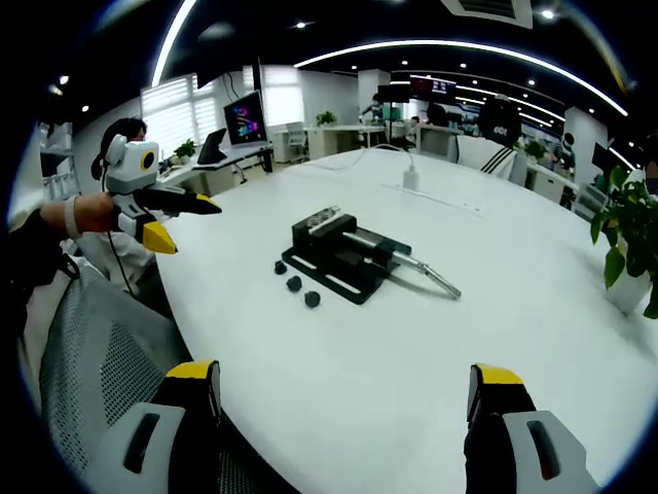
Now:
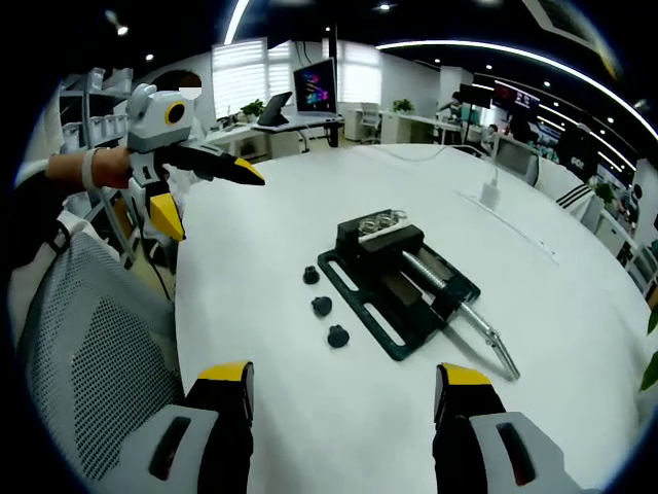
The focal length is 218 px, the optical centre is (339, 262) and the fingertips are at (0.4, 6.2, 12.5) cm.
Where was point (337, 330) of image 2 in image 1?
[311, 294]
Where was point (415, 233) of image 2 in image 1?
[349, 218]
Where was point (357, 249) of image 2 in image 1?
[309, 239]
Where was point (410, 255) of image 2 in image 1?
[349, 233]
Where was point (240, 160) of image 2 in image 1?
[199, 195]
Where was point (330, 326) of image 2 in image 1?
[304, 294]
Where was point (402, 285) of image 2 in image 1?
[348, 254]
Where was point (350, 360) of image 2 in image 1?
[324, 313]
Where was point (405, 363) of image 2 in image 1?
[365, 305]
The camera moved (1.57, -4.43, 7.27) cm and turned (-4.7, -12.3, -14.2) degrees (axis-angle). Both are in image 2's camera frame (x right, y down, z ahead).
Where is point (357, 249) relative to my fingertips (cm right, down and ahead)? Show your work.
Match in image 1: (309, 239)
Lens distortion: small
With the camera's turn undone = (309, 239) rotated by (4.7, 12.3, 14.2) degrees = (364, 220)
Disparity in y = 220 − 249 = -29 px
Pixels from centre = 220 − 262 = -42 px
Depth = (focal length × move down − pixels from centre × move ahead) ÷ disparity = (218 × (-4.43) − (-42) × 7.27) ÷ (-29) = (-965.74 − (-305.34)) ÷ (-29) = -660.4 ÷ (-29) = 22.8 cm
Right of the camera = (x − centre x) × depth ÷ focal length = (357 − 339) × 22.8 ÷ 218 = 1.9 cm
Down from the camera = (y − centre y) × depth ÷ focal length = (249 − 262) × 22.8 ÷ 218 = -1.4 cm
Offset = (right, down, depth) − fingertips = (1.9, -1.4, 22.8) − (0.4, 6.2, 12.5) = (1.5, -7.6, 10.3) cm
Between the fingers? no
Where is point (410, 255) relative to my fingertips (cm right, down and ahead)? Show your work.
Match in image 1: (349, 233)
Lens distortion: small
With the camera's turn undone = (349, 233) rotated by (4.7, 12.3, 14.2) degrees = (407, 223)
Disparity in y = 223 − 255 = -32 px
Pixels from centre = 223 − 262 = -39 px
Depth = (focal length × move down − pixels from centre × move ahead) ÷ disparity = (218 × (-4.43) − (-39) × 7.27) ÷ (-32) = (-965.74 − (-283.53)) ÷ (-32) = -682.21 ÷ (-32) = 21.3 cm
Right of the camera ≈ 7.2 cm
Down from the camera ≈ -0.7 cm
Offset = (right, down, depth) − fingertips = (7.2, -0.7, 21.3) − (0.4, 6.2, 12.5) = (6.8, -6.9, 8.8) cm
Between the fingers? no
